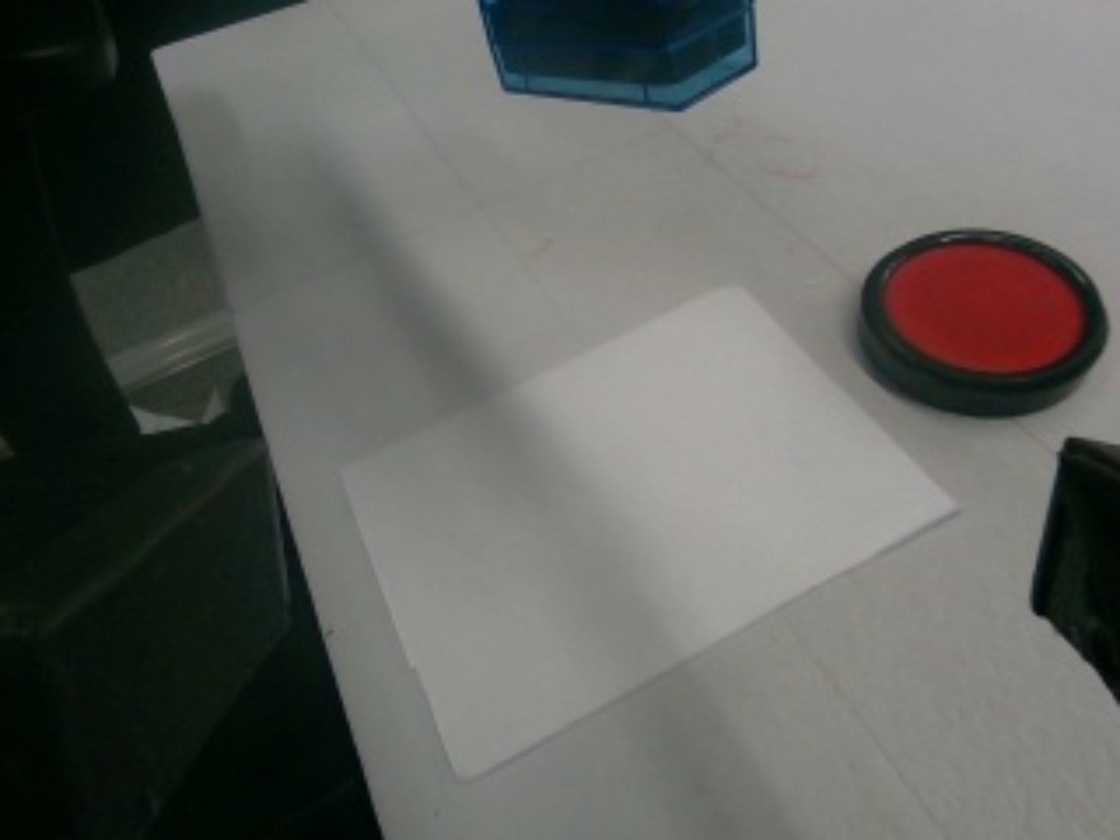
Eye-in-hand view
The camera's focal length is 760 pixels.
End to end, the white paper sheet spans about 15 centimetres.
